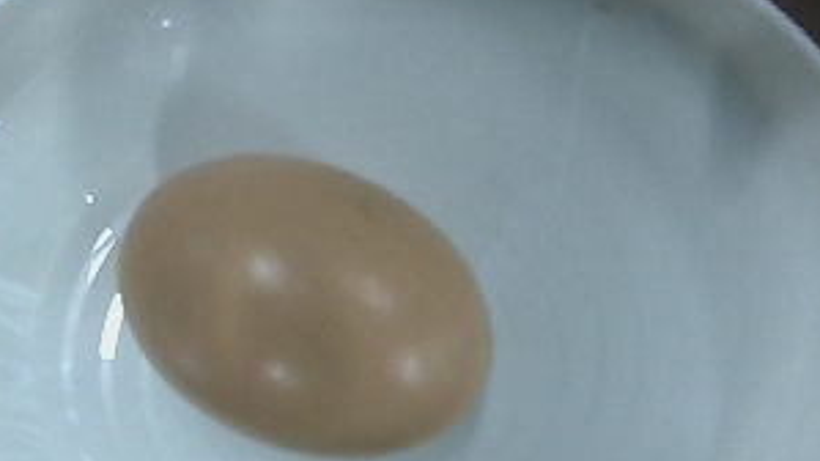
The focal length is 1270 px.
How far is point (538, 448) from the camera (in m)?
0.227
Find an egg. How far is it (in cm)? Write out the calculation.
Pixel: (297, 300)
Edges: (132, 219), (480, 394)
Span in the image = √((480 − 132)² + (394 − 219)²) = 390 px
True span ≈ 6.8 cm
Distance = focal length × true span ÷ span in the image = 1270 × 6.8 ÷ 390 = 22.1 cm
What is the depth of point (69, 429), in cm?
22.4
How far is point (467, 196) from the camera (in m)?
0.207
